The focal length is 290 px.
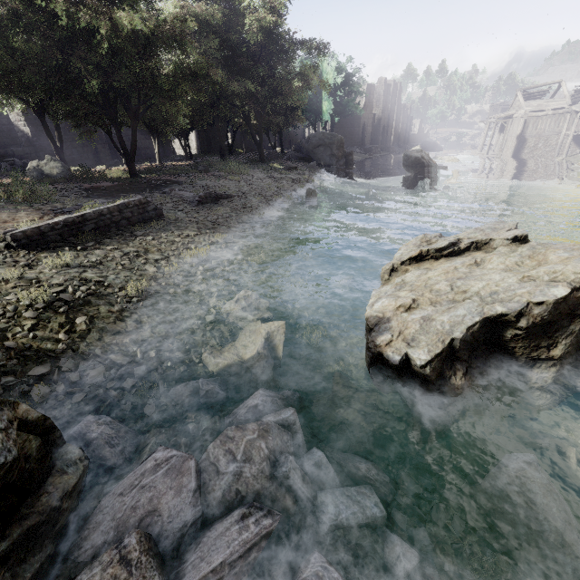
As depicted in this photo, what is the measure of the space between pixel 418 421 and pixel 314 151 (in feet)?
109

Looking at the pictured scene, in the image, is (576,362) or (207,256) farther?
(207,256)

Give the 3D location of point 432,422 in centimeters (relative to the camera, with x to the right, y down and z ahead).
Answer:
(186, 173, 378)

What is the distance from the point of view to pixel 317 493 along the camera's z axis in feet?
10.3

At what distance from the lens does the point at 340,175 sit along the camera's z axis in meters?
26.9

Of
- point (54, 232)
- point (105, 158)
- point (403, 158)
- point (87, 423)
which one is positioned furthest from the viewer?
point (403, 158)

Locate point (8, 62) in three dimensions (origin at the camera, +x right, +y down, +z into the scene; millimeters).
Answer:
(-10196, -8226, 10508)

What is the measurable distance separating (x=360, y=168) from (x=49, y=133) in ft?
103

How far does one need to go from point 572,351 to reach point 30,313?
7.45 m

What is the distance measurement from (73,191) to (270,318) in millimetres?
9495

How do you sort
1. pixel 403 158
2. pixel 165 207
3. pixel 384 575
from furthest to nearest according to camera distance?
pixel 403 158, pixel 165 207, pixel 384 575

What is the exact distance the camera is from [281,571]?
2.54 m

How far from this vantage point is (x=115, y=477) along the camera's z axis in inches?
122

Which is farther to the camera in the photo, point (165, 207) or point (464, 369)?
point (165, 207)

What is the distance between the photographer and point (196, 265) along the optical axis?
7.22 m

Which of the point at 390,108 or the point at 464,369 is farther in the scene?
the point at 390,108

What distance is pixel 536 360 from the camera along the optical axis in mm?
3732

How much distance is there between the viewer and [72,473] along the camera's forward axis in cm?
270

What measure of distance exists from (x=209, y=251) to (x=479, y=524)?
24.3ft

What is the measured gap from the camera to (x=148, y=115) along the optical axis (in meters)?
21.1

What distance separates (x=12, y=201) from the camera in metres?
8.40

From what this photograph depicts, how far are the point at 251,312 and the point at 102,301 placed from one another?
8.55ft

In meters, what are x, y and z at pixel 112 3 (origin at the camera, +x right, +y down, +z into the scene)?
(-6.82, -11.04, 11.16)
